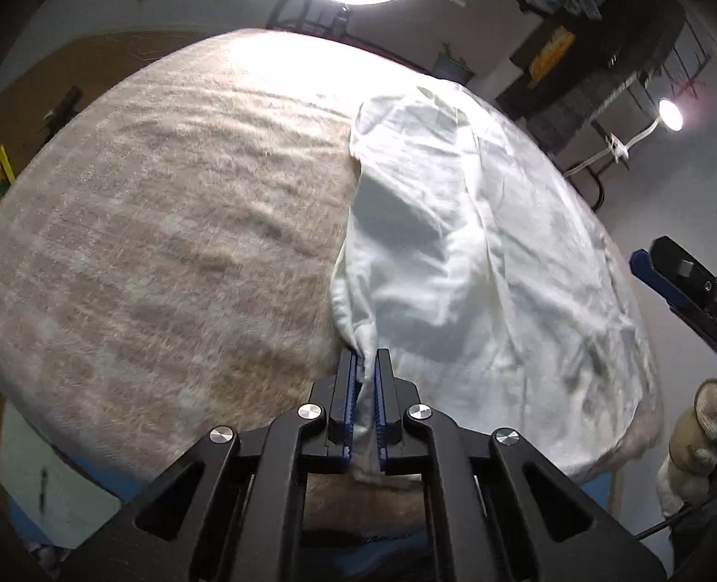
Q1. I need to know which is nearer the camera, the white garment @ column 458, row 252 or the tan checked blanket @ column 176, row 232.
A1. tan checked blanket

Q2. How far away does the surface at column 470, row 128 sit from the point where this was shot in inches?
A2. 11.6

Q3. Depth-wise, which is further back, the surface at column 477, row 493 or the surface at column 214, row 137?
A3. surface at column 214, row 137

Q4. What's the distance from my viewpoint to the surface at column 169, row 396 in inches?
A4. 3.4

